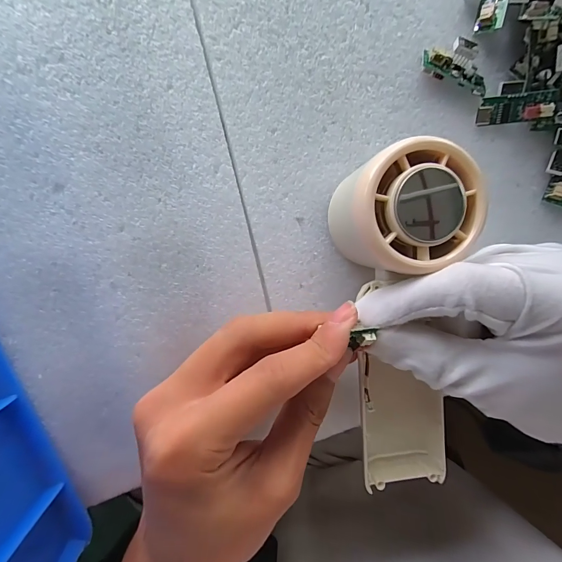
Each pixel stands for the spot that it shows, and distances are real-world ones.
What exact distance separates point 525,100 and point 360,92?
88 millimetres

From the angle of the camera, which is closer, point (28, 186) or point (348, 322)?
point (348, 322)

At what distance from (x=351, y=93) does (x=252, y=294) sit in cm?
12.0

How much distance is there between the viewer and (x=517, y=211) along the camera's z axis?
0.200m

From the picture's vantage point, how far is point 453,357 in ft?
0.476

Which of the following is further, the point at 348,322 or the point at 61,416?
the point at 61,416

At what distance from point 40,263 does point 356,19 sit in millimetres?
205

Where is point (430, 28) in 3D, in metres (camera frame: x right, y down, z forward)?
(0.081, -0.137, 0.186)

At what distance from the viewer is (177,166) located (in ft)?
0.569

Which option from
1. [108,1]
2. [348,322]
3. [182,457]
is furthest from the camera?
[108,1]

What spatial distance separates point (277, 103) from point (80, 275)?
0.436 ft

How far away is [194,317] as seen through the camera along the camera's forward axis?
0.182m

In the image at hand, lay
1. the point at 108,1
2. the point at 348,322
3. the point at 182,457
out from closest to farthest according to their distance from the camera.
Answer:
the point at 182,457 → the point at 348,322 → the point at 108,1

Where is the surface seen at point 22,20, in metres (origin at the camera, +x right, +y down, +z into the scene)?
(-0.120, -0.121, 0.159)

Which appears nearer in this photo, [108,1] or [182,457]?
[182,457]

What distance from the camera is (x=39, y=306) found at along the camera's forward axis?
0.171 meters

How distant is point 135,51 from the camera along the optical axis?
0.167 metres

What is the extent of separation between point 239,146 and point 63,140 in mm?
84

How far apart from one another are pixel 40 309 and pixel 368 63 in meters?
0.212

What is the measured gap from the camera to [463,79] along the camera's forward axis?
0.185 meters

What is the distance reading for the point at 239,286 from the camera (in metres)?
0.181

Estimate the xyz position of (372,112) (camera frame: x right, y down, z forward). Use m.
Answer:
(0.049, -0.091, 0.186)

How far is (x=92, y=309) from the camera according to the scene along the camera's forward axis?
175 mm
